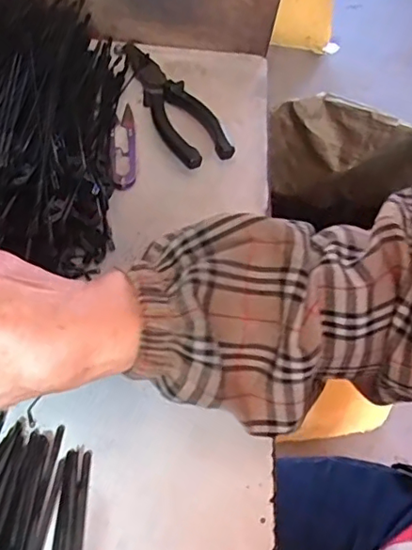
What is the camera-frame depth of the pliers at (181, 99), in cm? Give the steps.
Edges: (126, 43), (226, 160)
Real size across the line of sight: about 13.7 cm
Size in pixels = sqrt((226 - 126)^2 + (160 - 43)^2) = 154 px
Focal length: about 550 px
Depth = focal length * real size / size in pixels = 550 * 13.7 / 154 = 48.9 cm
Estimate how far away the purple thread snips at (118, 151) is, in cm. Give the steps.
Edges: (125, 104), (125, 190)
Real size across the line of sight: about 7.2 cm
Size in pixels = 190 - 104 = 86 px
Depth = focal length * real size / size in pixels = 550 * 7.2 / 86 = 46.0 cm
